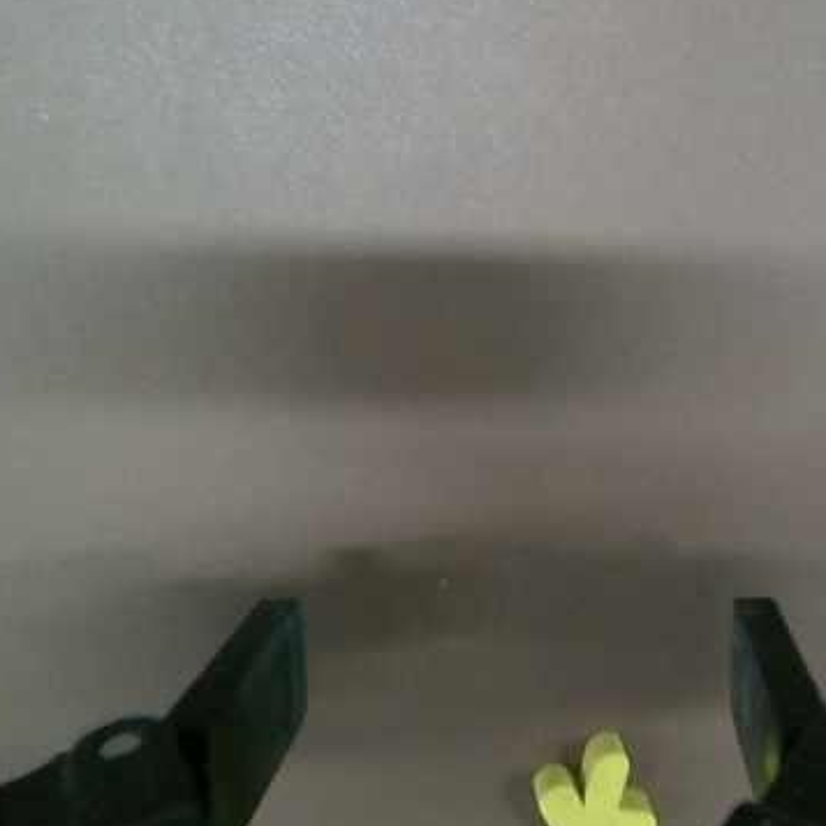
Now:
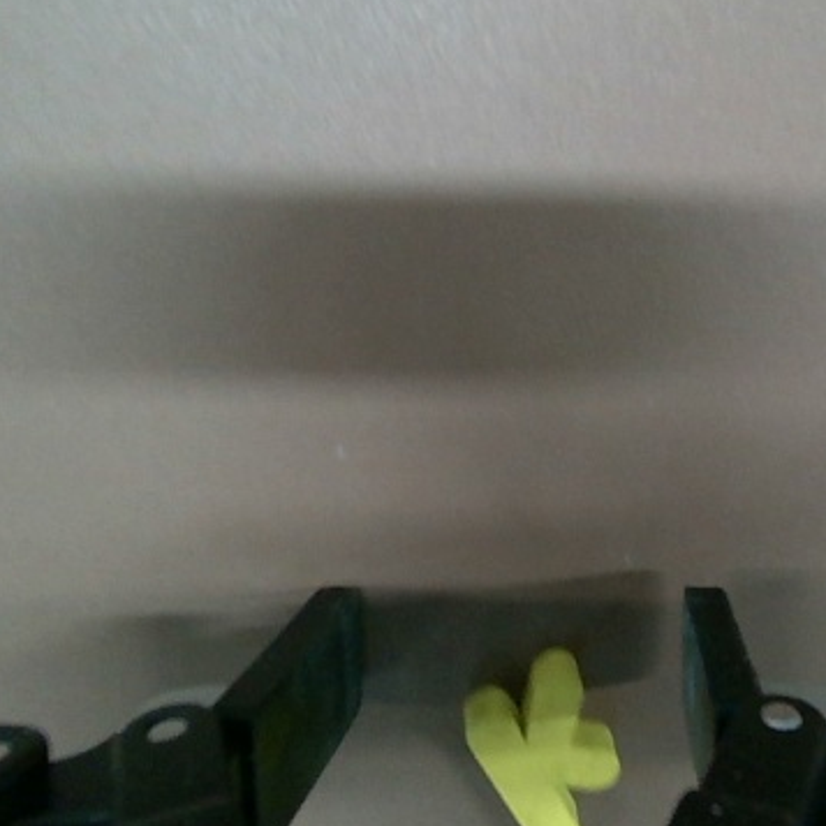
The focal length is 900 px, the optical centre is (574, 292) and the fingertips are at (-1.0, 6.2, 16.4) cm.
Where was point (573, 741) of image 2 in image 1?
[621, 806]
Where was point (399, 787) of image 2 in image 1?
out of view
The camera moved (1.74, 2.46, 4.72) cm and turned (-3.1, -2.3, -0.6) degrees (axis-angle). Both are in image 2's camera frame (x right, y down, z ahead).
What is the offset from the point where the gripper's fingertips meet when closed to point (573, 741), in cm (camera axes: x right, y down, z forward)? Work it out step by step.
Match in image 1: (621, 806)
Lens distortion: small
With the camera's turn undone = (621, 806) rotated by (3.1, 2.3, 0.6) degrees = (650, 745)
Disparity in x = 650 - 573 = 77 px
Pixels from centre = 650 - 574 = 76 px
Depth = (focal length × move right - pixels from centre × move ahead) / disparity = (900 × 1.74 - 76 × 4.72) / 77 = (1566 - 358.72) / 77 = 1207.28 / 77 = 15.7 cm
Right of the camera = (x - centre x) × depth / focal length = (573 - 574) × 15.7 / 900 = 0.0 cm
Down from the camera = (y - centre y) × depth / focal length = (741 - 292) × 15.7 / 900 = 7.8 cm
Offset = (right, down, depth) - fingertips = (0.0, 7.8, 15.7) - (-1.0, 6.2, 16.4) = (1.0, 1.6, -0.7) cm
Between the fingers? maybe
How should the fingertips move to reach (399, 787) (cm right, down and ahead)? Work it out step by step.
Match in image 1: out of view, so can't triangulate
Estimated depth ≈ 15.8 cm
Right of the camera = (x - centre x) × depth / focal length = (399 - 574) × 15.8 / 900 = -3.1 cm
Down from the camera = (y - centre y) × depth / focal length = (787 - 292) × 15.8 / 900 = 8.7 cm
Offset = (right, down, depth) - fingertips = (-3.1, 8.7, 15.8) - (-1.0, 6.2, 16.4) = (-2.1, 2.5, -0.6) cm
Between the fingers? no
